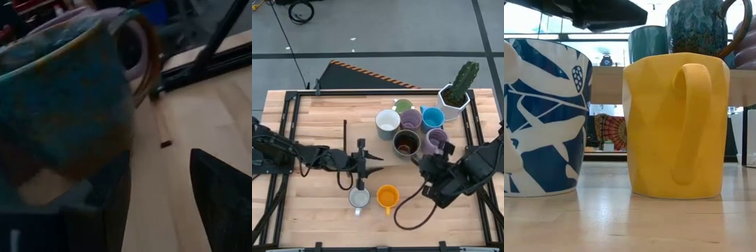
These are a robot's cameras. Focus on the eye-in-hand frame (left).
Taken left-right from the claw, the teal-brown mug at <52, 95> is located 69mm left.
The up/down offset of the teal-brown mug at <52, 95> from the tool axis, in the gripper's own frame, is 17mm up.
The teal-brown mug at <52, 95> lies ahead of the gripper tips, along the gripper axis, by 54mm.
